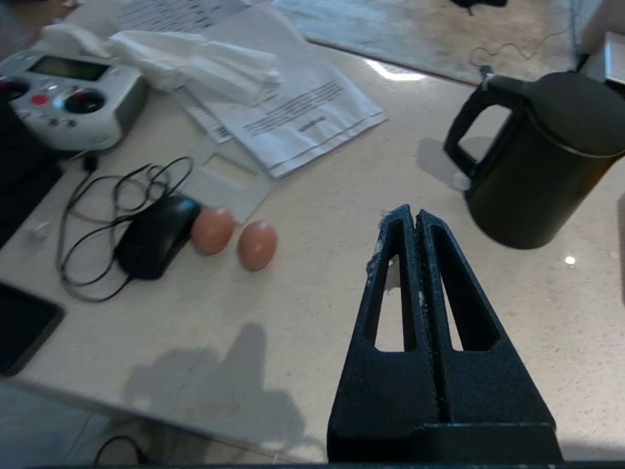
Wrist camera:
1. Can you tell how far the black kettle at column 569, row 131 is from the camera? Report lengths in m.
Roughly 0.423 metres from the viewpoint.
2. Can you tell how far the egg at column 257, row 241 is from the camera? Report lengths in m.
Roughly 0.480 metres from the viewpoint.
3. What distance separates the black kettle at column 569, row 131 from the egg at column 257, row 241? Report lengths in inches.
13.9 inches or so.
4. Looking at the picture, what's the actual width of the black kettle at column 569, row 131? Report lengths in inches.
Roughly 8.2 inches.
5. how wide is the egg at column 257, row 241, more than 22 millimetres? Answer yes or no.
yes
